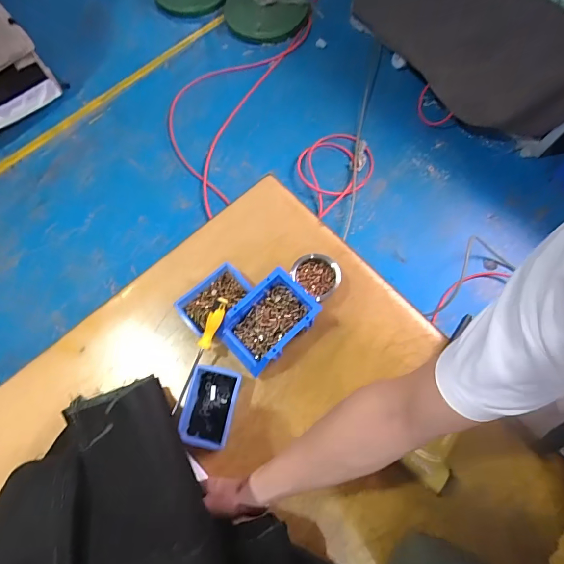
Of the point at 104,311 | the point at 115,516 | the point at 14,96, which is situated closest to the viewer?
the point at 115,516

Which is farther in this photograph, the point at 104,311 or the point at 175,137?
the point at 175,137

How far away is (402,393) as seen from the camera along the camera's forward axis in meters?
0.421

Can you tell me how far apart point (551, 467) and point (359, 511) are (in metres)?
0.378

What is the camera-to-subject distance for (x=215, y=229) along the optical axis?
0.893 m

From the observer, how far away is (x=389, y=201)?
167.3 cm

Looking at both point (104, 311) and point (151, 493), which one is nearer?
point (151, 493)

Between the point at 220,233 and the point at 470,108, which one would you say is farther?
the point at 470,108

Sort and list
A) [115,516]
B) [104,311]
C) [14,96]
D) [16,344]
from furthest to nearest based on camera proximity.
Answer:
1. [14,96]
2. [16,344]
3. [104,311]
4. [115,516]

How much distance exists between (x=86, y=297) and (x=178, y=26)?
148.4 cm

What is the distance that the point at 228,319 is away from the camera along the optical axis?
749mm

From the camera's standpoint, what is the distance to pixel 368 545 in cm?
67.3

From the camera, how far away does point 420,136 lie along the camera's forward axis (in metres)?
1.763

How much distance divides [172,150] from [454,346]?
67.55 inches

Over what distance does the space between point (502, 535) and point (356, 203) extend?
127.1 cm

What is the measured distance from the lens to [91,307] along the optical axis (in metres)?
1.539

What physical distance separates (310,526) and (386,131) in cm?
171.6

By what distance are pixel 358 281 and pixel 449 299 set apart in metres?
0.823

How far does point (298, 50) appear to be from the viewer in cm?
199.4

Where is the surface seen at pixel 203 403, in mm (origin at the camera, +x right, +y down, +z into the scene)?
(-154, 241, 749)

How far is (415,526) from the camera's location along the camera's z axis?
0.672 metres

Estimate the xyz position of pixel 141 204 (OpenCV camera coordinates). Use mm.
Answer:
(-619, -341, 1665)

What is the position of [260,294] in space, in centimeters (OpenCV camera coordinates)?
(-4.5, 2.5, 78.0)
